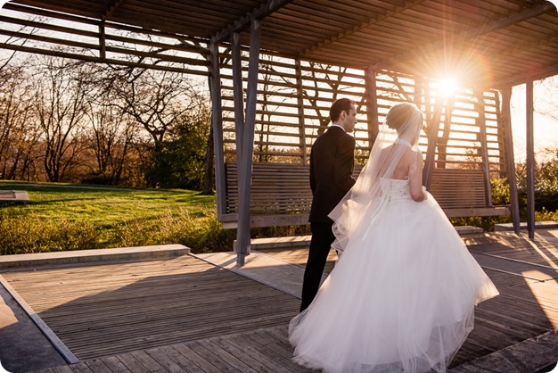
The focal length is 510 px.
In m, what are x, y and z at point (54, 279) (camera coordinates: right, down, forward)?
(-2.74, 1.14, 6.21)

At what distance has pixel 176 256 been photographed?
803cm

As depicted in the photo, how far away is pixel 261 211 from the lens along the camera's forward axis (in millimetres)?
9023

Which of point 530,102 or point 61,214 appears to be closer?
point 530,102

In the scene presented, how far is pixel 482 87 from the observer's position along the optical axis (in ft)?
38.4

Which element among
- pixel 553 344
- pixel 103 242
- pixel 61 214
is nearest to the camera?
pixel 553 344

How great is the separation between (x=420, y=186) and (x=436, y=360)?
1269 millimetres

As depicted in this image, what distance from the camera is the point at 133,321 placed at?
15.0 feet

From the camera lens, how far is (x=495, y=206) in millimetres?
11820

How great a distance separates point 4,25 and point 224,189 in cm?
1461

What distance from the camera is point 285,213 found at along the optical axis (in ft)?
30.4

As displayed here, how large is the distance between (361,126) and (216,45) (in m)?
10.0

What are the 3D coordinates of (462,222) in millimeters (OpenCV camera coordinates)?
(4854, 957, 13477)

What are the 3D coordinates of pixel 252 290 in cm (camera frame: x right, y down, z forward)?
(-30, 119, 582)

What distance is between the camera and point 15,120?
2603 cm

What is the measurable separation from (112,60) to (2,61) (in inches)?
834

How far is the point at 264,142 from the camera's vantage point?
9.16 metres

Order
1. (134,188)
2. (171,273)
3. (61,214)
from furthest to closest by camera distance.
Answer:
(134,188) > (61,214) > (171,273)

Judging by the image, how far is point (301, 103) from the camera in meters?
9.56

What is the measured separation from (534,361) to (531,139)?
7857 mm

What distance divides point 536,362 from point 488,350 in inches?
14.7

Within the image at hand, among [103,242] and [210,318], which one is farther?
[103,242]

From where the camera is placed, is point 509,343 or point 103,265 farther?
point 103,265
